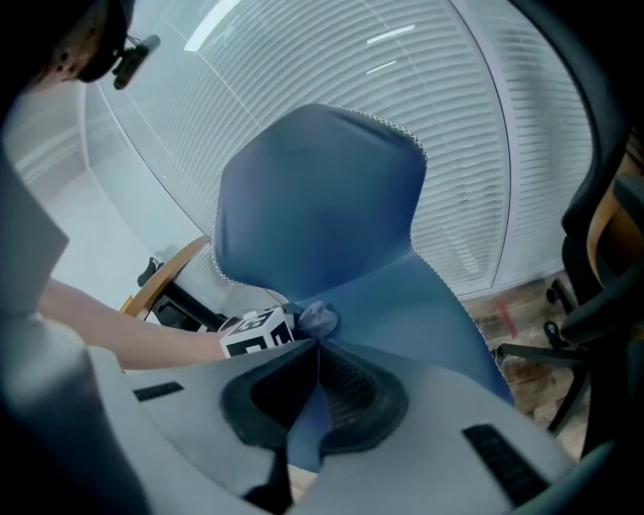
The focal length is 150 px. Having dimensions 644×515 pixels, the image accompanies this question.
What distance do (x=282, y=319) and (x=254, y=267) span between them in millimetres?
182

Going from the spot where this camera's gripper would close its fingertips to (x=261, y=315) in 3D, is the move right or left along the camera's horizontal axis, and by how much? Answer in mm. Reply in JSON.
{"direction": "left", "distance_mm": 73}

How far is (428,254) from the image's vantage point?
0.431 m

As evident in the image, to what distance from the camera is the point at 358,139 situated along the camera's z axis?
0.206m

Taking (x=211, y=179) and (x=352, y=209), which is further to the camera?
(x=211, y=179)

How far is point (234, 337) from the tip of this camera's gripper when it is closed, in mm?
98

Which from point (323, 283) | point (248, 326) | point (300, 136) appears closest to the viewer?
point (248, 326)

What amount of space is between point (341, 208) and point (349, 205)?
0.015m

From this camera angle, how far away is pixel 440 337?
180mm

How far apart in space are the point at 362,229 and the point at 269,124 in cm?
33.0

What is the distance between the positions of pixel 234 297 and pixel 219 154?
3.184ft

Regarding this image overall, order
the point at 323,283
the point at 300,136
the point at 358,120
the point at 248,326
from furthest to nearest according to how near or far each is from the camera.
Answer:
the point at 323,283 → the point at 300,136 → the point at 358,120 → the point at 248,326

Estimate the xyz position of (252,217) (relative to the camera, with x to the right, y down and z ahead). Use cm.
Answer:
(-14.2, -8.5, 28.5)

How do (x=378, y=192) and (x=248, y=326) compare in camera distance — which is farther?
(x=378, y=192)

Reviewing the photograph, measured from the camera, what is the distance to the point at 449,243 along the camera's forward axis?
382mm

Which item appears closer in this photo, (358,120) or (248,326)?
(248,326)

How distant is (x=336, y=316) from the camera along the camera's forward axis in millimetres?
318

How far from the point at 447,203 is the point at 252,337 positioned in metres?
0.481

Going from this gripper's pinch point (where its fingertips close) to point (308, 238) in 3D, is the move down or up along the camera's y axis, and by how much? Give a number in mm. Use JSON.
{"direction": "up", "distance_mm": 94}

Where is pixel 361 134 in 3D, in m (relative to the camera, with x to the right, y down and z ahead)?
(0.064, -0.204, 0.202)

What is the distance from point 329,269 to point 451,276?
0.478 metres

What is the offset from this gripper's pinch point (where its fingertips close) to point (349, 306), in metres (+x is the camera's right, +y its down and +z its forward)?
(0.066, 0.048, 0.212)

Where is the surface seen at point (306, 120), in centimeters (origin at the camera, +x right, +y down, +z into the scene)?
(-2.9, -24.9, 21.4)

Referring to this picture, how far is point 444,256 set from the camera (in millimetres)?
419

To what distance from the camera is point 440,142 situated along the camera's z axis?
0.223 metres

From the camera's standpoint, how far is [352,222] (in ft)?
0.908

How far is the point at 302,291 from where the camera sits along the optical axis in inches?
14.96
